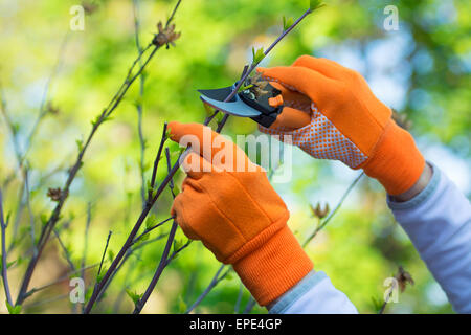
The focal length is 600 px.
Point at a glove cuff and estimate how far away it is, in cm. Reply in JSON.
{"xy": [273, 266], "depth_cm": 63.1}
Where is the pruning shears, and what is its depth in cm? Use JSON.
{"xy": [246, 103], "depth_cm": 72.6}
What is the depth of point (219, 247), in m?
0.625
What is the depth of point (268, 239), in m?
0.638
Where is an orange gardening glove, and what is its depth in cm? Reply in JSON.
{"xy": [238, 215], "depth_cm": 62.2}
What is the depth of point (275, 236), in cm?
64.3
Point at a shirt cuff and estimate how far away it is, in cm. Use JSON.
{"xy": [297, 291], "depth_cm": 62.6}
